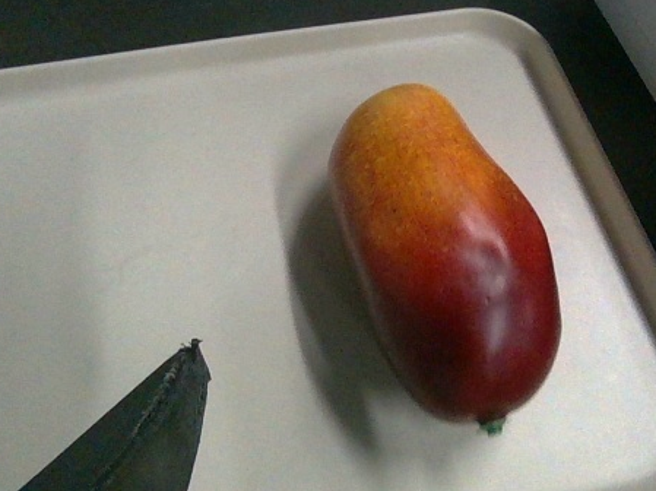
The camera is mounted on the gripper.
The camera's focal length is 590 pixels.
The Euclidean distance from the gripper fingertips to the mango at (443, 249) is 6.3 cm.
